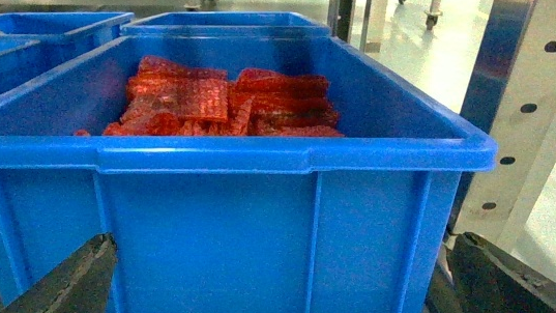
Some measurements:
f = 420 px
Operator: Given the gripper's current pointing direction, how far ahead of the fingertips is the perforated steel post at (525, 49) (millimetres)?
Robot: 229 millimeters.
